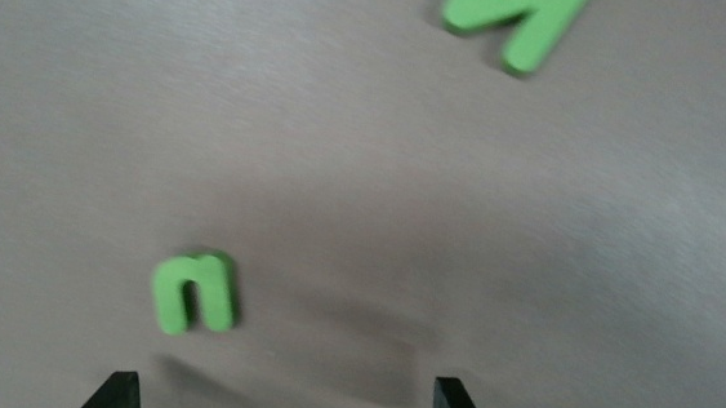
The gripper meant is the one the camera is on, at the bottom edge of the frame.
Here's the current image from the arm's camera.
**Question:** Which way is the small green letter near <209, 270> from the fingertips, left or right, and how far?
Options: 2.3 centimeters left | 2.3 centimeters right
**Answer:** 2.3 centimeters left

